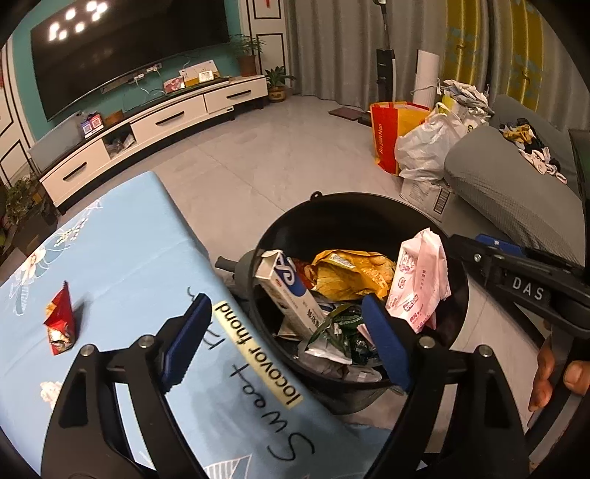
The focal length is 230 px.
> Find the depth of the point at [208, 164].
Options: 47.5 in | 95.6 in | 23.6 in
47.5 in
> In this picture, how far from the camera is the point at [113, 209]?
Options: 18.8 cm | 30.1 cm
30.1 cm
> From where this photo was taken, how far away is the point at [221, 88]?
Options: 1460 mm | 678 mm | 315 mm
1460 mm
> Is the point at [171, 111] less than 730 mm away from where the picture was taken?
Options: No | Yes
No
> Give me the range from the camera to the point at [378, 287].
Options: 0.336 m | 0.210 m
0.210 m
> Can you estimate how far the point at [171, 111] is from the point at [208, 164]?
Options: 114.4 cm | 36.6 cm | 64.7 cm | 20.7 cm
64.7 cm
